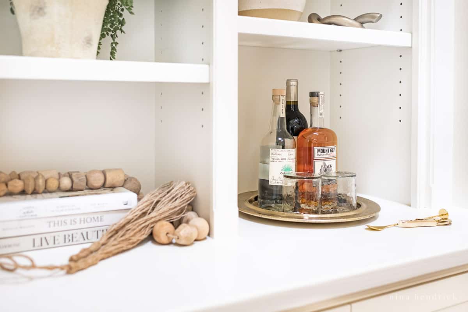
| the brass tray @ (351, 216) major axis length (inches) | 12.9 |
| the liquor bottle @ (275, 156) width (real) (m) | 0.084 |
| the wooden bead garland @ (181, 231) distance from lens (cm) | 147.7 |
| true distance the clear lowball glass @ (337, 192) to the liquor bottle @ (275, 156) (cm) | 17.8 |
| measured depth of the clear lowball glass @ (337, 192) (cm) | 169.6 |
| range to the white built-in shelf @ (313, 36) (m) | 1.621 |
